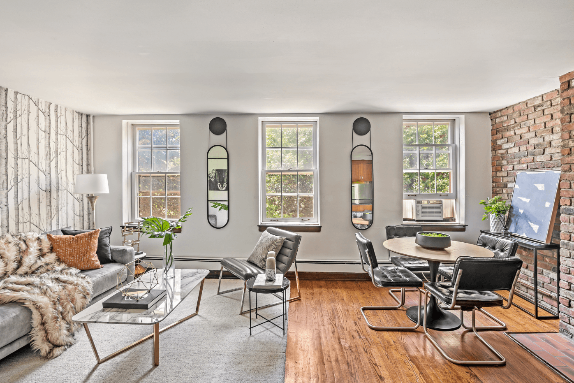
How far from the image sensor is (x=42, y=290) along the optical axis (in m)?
2.69

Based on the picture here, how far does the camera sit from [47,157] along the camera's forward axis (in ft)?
13.1

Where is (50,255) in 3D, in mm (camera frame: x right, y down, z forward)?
(-2556, 693, 3360)

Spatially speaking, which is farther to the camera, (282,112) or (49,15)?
(282,112)

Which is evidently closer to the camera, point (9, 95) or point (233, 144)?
point (9, 95)

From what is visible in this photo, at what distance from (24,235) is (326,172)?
3702mm

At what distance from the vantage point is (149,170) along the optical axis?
16.4 ft

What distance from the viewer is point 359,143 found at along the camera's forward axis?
461cm

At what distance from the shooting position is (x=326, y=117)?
4.62m

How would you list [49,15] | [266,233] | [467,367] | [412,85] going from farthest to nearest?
[266,233] > [412,85] > [467,367] > [49,15]

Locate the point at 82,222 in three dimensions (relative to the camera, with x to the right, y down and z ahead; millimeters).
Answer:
(-3083, 470, 4673)

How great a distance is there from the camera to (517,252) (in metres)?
3.92

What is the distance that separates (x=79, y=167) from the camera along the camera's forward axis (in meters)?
4.63

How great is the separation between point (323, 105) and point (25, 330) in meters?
3.84

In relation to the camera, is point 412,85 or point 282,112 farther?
point 282,112

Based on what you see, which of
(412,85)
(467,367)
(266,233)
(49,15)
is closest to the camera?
(49,15)

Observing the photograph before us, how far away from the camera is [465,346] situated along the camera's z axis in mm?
2711

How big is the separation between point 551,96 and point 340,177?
103 inches

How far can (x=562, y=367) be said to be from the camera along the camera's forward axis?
93.8 inches

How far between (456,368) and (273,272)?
1.68 metres

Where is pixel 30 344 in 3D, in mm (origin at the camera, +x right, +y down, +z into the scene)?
(-2125, 1264, 2583)

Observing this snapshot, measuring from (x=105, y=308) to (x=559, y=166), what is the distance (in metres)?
4.68

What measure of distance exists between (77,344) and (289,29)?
10.2ft
